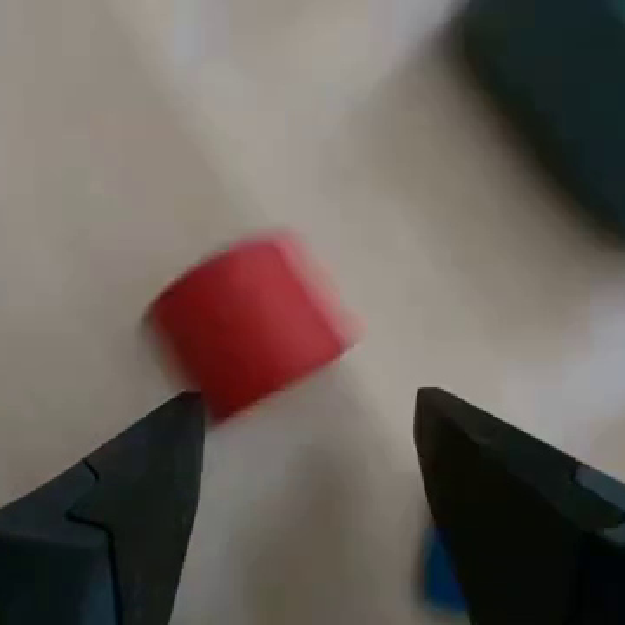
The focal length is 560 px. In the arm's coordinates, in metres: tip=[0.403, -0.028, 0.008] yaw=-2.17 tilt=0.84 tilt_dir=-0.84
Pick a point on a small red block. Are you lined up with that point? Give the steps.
Small red block: pixel (249, 325)
Spot straight below the gripper: (285, 431)
Gap right in the picture ~ -0.013 m
Gap up in the picture ~ 0.016 m
Picture right, in the arm's axes = (cos(yaw), sin(yaw)) = (cos(-2.17), sin(-2.17)) = (-0.564, -0.826)
Picture up, in the arm's axes = (-sin(yaw), cos(yaw)) = (0.826, -0.564)
Move = gap right * picture right + gap up * picture up = -0.013 * (-0.564, -0.826) + 0.016 * (0.826, -0.564) = (0.021, 0.002) m
New position = tip + move = (0.403, -0.028) + (0.021, 0.002) = (0.424, -0.026) m
Distance to move = sqrt(0.021**2 + 0.002**2) = 0.021 m
Lined up (within 0.02 m)? 0.021 >= 0.02, so no
